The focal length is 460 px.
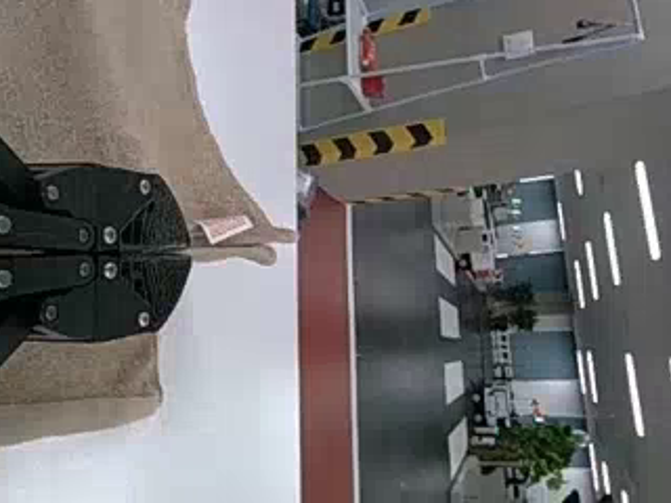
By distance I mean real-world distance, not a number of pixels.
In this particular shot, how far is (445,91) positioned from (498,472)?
26.616 ft

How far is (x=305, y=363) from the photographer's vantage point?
240.1cm

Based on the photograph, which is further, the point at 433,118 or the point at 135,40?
the point at 433,118

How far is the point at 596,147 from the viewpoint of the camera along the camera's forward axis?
7.479ft

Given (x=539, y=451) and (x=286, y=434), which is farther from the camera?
(x=539, y=451)

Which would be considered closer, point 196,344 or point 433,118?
point 196,344

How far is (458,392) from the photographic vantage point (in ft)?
23.663

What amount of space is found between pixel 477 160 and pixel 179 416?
2.312 metres

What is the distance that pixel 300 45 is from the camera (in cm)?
248.8

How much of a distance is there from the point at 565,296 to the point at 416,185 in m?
12.101

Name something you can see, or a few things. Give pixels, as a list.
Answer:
- small pale label (227,229)

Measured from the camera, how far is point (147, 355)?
29.1cm

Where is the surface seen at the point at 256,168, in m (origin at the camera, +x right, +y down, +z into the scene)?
(-0.081, -0.085, 0.469)

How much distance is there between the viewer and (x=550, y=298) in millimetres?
13105

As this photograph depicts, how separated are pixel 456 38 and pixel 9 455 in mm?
2367

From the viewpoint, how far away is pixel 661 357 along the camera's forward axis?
223.86 inches

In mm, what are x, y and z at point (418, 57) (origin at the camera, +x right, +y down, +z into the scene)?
(407, -954, 2219)

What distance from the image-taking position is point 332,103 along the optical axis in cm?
233.5
